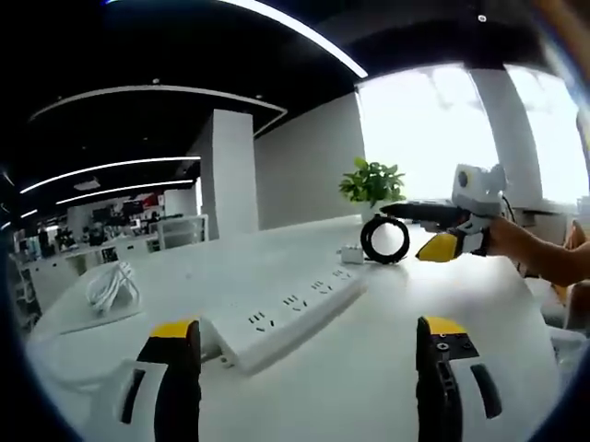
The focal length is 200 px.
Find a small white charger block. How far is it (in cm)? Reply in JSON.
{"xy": [351, 253], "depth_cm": 38.5}
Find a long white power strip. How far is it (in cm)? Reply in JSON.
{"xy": [254, 338], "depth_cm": 13.6}
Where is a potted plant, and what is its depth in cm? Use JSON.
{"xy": [373, 184], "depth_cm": 88.1}
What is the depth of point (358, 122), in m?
2.193
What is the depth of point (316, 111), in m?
2.537
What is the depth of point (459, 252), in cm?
16.8
